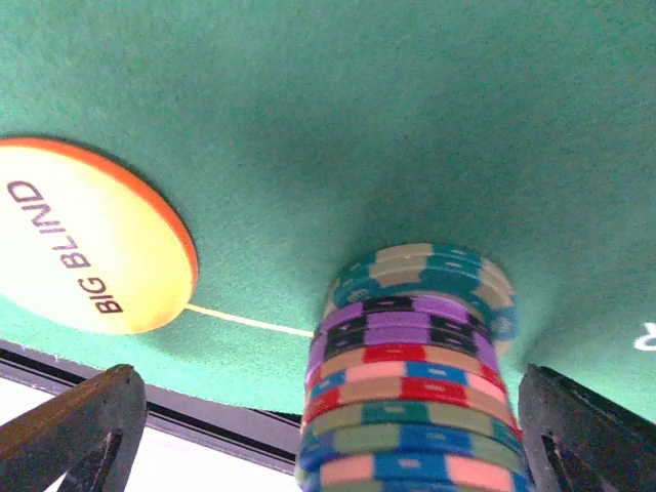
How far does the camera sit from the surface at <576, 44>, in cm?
5.1 centimetres
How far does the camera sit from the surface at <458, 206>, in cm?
7.0 centimetres
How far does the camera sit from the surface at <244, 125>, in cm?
6.3 centimetres
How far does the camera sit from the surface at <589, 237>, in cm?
7.1 centimetres
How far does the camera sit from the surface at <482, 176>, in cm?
6.5 centimetres
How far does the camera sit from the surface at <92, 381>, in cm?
8.0 centimetres
